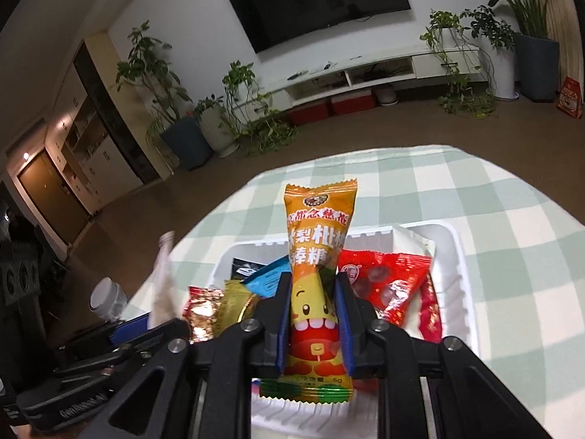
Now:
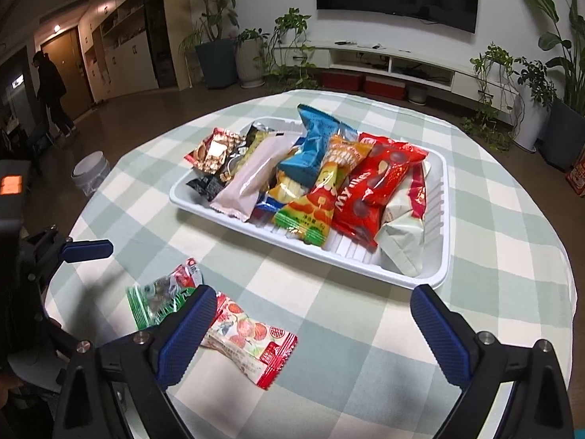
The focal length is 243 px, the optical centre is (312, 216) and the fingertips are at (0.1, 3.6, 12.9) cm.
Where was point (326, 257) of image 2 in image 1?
out of view
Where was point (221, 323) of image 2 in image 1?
out of view
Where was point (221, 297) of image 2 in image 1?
out of view
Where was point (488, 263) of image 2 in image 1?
[530, 343]
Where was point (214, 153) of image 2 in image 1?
[203, 313]
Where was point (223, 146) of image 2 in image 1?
[208, 305]
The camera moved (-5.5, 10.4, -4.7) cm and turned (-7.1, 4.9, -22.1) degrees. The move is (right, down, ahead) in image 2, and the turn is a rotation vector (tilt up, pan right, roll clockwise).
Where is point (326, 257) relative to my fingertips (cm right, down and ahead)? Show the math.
In image 1: out of view, so can't triangulate
Depth by eye ≈ 17.6 cm
Right of the camera = (x − centre x) × depth ÷ focal length = (326 − 312) × 17.6 ÷ 243 = 1.0 cm
Down from the camera = (y − centre y) × depth ÷ focal length = (257 − 216) × 17.6 ÷ 243 = 3.0 cm
From the fingertips = (right, down, depth) − fingertips = (1.0, 3.0, 17.6) − (0.1, 3.6, 12.9) = (0.9, -0.6, 4.7) cm
Is that point where the fingertips would close? no
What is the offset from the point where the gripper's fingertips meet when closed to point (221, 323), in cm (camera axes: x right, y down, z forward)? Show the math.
In image 1: out of view, so can't triangulate
Depth by eye ≈ 15.7 cm
Right of the camera ≈ -6.7 cm
Down from the camera ≈ 7.8 cm
From the fingertips = (right, down, depth) − fingertips = (-6.7, 7.8, 15.7) − (0.1, 3.6, 12.9) = (-6.8, 4.2, 2.8) cm
Is that point where the fingertips would close? no
